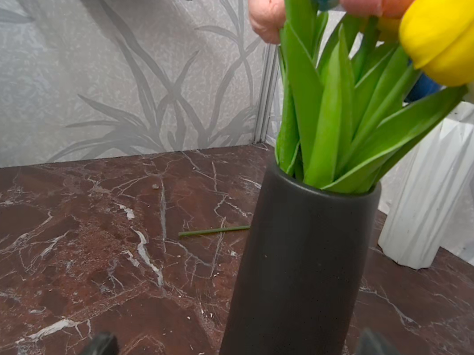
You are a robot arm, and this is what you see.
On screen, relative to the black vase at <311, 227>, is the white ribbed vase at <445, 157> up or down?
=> up
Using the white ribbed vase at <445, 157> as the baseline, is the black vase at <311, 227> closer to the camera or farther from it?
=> closer
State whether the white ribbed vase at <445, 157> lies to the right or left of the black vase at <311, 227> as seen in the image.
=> right
